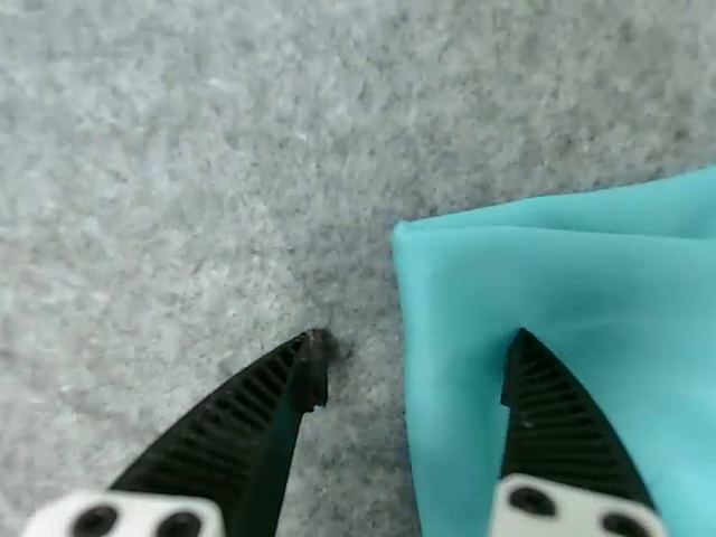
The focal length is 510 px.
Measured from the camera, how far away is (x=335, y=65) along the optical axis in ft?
0.32

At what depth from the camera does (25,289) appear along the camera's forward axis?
108 mm

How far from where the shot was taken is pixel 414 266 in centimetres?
10.7

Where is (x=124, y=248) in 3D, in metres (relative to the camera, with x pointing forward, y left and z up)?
(0.107, 0.046, 0.003)

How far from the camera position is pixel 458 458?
119 millimetres

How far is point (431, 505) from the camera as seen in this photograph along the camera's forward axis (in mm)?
120

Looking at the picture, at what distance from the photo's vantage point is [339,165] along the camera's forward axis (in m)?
0.10

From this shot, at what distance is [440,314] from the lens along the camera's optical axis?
111 mm

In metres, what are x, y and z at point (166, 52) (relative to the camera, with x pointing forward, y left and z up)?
(0.096, 0.034, 0.039)

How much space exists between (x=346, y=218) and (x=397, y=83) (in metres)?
0.03

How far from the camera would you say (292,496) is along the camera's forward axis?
0.415 feet

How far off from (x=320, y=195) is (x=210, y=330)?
0.04 meters

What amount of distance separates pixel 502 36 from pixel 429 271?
47 millimetres

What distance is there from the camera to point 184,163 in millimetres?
102

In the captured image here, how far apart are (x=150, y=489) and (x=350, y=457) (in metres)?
0.06

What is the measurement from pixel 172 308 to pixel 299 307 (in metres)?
0.03

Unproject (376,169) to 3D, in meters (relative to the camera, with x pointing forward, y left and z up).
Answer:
(0.103, -0.006, 0.019)

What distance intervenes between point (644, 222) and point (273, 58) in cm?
8.5
